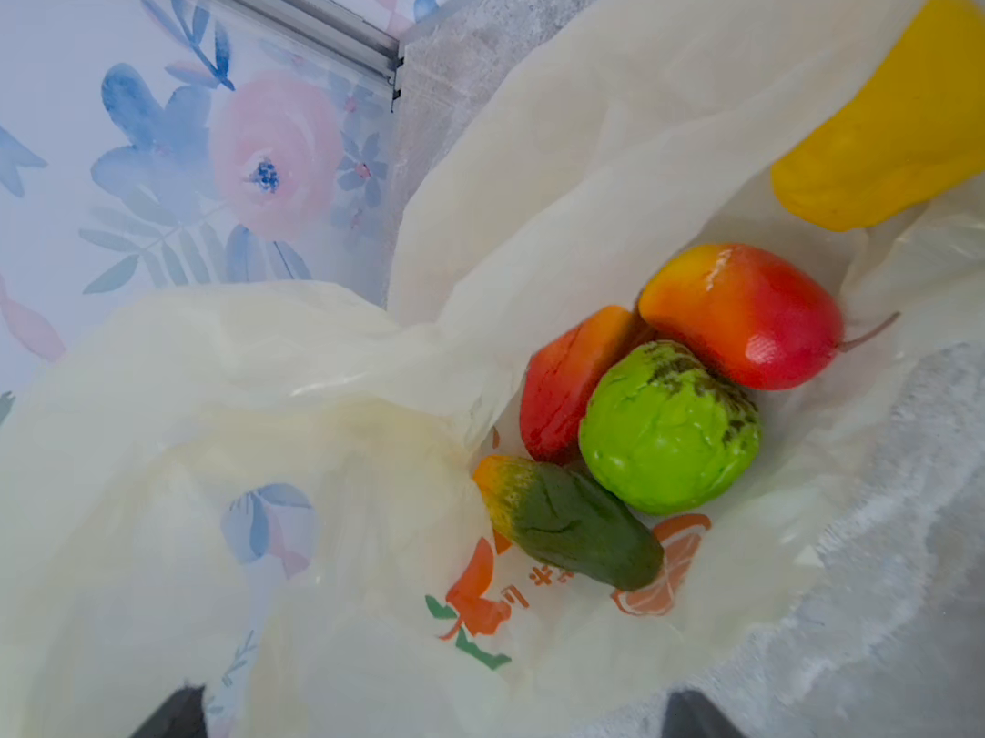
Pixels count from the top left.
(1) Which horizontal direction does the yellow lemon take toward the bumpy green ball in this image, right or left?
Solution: Left
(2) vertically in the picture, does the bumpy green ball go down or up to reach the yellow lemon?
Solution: Up
